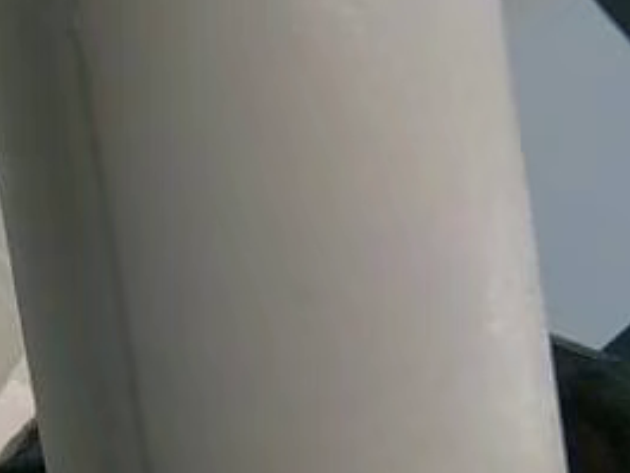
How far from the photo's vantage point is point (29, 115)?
6.0 cm

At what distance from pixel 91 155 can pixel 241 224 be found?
0.40 inches

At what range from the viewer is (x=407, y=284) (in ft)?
0.193

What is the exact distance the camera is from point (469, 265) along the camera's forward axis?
62mm

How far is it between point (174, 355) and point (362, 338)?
0.037ft

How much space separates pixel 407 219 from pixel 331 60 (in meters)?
0.011

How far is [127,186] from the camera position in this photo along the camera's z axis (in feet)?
0.188

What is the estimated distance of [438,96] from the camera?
0.062 meters

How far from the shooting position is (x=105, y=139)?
58 mm

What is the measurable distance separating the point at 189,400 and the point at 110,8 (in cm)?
2.4

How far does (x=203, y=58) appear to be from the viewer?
5.7 centimetres

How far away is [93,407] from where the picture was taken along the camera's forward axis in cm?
5.9

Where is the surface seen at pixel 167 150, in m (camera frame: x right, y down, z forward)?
(-0.009, -0.005, 0.057)

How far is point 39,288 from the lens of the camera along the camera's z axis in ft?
0.202

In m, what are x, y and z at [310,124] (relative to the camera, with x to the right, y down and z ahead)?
(0.000, -0.007, 0.058)

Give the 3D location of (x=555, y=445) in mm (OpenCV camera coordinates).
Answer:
(16, 14, 66)

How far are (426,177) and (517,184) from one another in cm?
1.0
